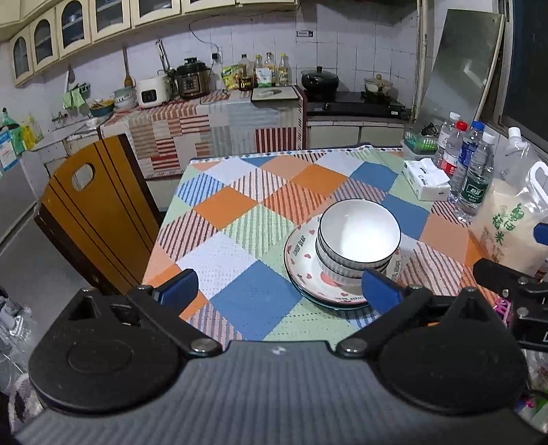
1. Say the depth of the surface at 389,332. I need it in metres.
0.064
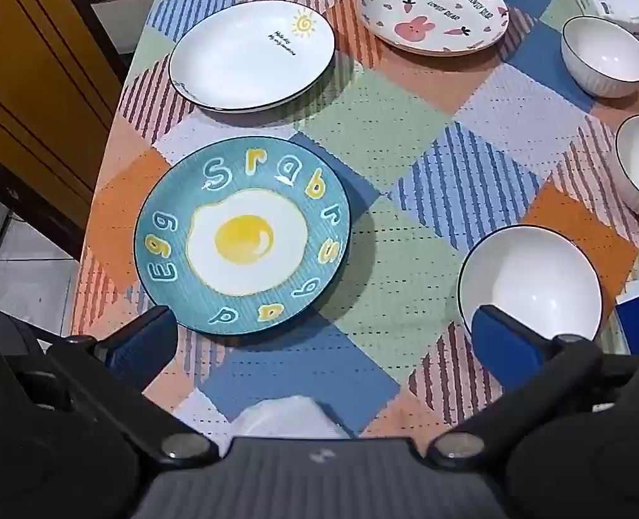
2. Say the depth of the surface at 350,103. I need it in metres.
0.489
